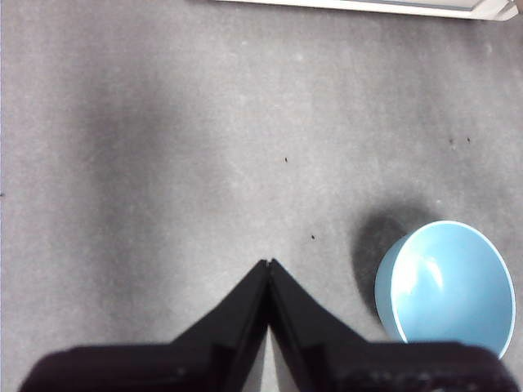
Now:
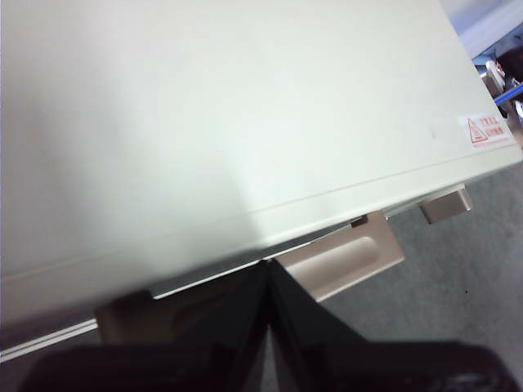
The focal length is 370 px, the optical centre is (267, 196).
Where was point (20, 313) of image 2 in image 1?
out of view
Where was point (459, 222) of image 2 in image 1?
out of view
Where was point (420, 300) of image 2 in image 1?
out of view
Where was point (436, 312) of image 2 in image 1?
out of view
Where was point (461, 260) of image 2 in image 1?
out of view
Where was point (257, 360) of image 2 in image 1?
on the gripper
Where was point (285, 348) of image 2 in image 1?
on the gripper
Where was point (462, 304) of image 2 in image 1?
out of view
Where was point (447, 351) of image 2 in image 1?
on the gripper
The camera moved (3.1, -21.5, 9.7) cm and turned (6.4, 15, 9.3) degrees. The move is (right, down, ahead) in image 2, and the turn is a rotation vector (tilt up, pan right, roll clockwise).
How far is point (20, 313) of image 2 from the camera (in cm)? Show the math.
Match in image 1: out of view, so can't triangulate
Depth by eye ≈ 9.6 cm
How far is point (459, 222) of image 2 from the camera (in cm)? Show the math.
Match in image 1: out of view, so can't triangulate
Depth by eye ≈ 54.7 cm
